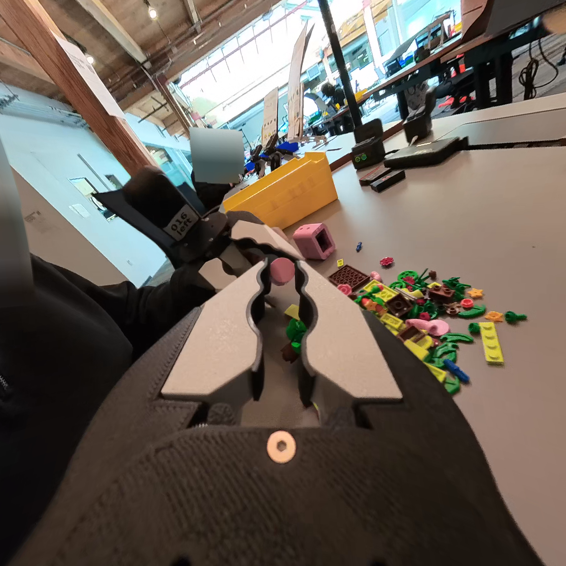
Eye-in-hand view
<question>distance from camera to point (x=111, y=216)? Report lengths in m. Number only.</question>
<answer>4.27</answer>
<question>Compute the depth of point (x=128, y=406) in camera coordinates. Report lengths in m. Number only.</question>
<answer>0.06</answer>
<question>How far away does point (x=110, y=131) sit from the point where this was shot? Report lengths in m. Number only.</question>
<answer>1.57</answer>
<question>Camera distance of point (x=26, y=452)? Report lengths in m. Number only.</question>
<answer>0.20</answer>
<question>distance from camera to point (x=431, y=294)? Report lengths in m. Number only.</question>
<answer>0.20</answer>
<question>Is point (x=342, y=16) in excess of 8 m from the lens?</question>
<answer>No</answer>
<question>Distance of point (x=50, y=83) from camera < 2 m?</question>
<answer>No</answer>
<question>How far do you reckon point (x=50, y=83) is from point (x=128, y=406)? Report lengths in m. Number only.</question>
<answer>6.10</answer>
